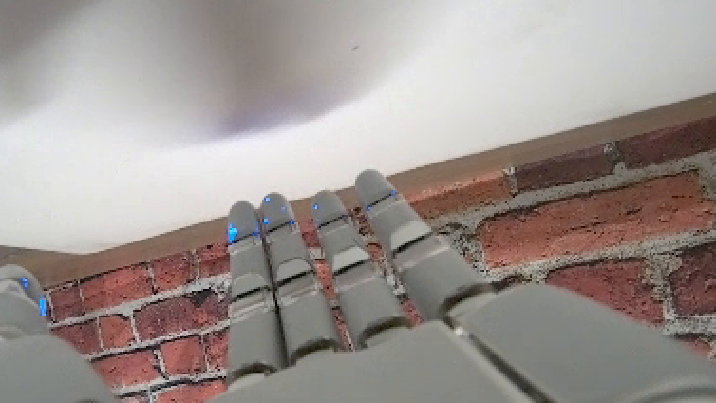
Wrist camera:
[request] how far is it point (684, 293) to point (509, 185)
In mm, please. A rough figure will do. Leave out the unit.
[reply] 173
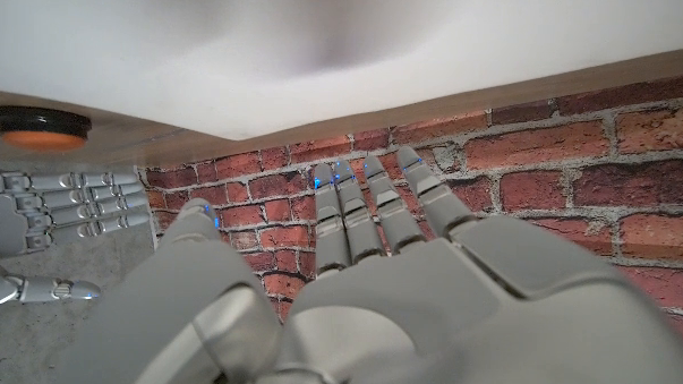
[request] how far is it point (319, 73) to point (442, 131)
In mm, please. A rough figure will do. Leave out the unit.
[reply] 344
